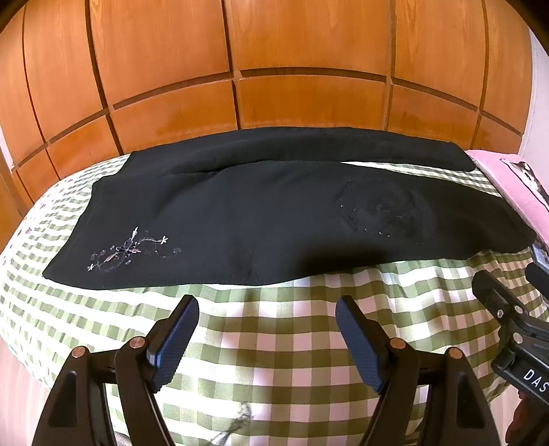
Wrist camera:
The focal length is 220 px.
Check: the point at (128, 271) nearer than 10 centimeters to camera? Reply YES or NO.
NO.
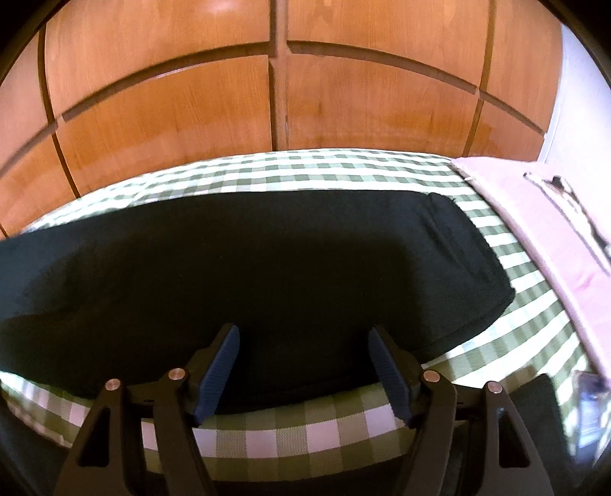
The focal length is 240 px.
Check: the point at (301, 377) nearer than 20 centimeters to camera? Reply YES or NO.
YES.
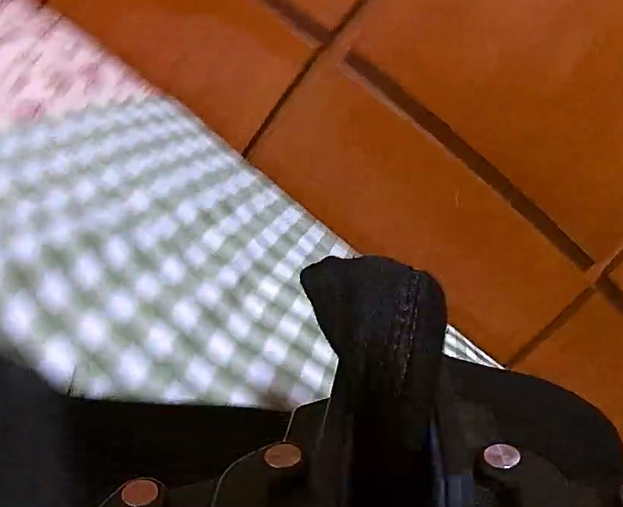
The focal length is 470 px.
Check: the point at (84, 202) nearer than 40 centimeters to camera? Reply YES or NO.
YES.
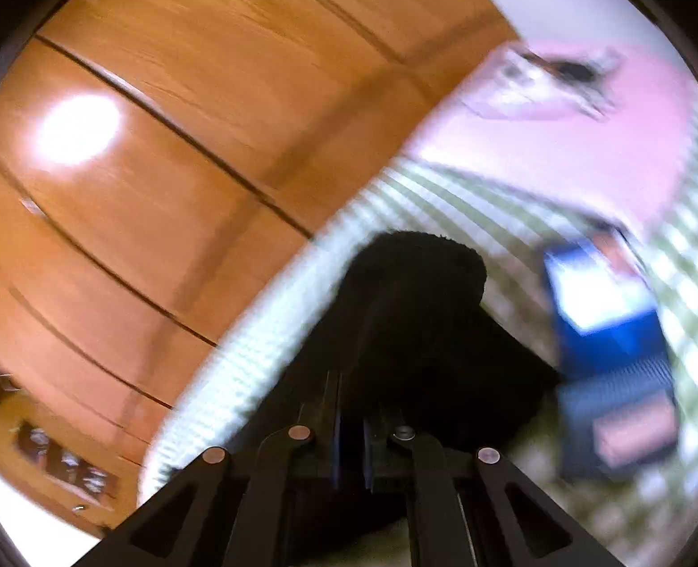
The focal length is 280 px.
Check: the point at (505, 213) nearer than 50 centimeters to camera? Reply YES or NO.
YES.
